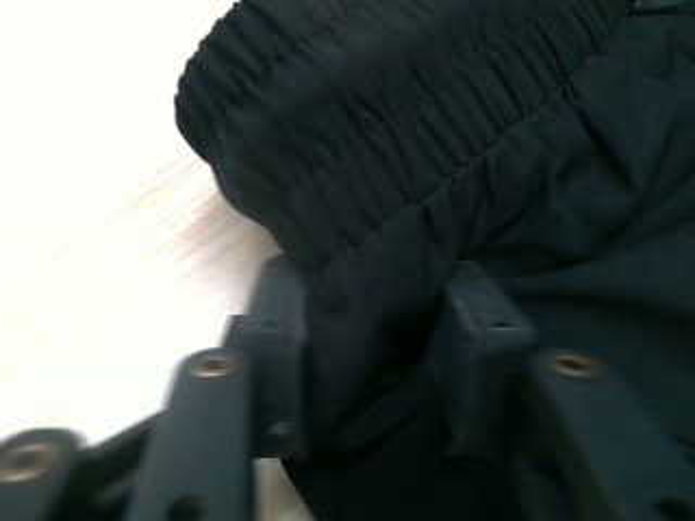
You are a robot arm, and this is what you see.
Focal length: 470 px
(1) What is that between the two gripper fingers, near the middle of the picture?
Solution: Gathered dark fabric
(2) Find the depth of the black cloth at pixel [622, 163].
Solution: Around 14.7 centimeters.
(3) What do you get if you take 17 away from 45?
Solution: 28
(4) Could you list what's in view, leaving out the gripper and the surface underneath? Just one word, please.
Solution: Garment
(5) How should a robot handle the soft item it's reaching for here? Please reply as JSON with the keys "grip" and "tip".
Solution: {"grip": "gentle pinch on a fold", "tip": "lift slowly so it doesn't slip or snag"}
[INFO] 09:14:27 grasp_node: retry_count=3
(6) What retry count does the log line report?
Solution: 3
